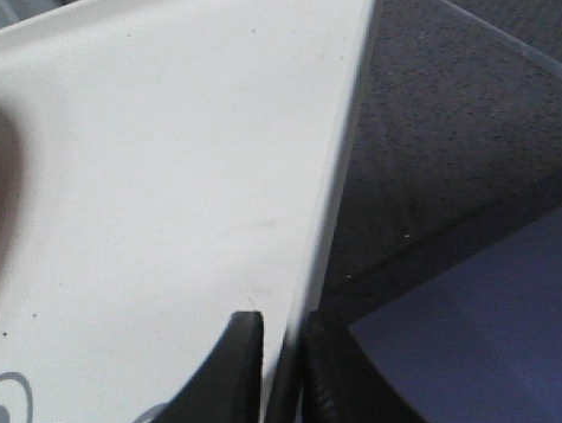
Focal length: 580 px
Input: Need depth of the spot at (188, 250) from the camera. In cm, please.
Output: 17.1
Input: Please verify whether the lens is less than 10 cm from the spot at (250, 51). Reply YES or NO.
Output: NO.
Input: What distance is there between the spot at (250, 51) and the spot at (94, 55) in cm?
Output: 7.8
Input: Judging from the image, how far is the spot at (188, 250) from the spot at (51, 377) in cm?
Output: 5.5
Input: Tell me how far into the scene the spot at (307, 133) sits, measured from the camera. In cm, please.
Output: 17.3
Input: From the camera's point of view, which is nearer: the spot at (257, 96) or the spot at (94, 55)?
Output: spot at (257, 96)
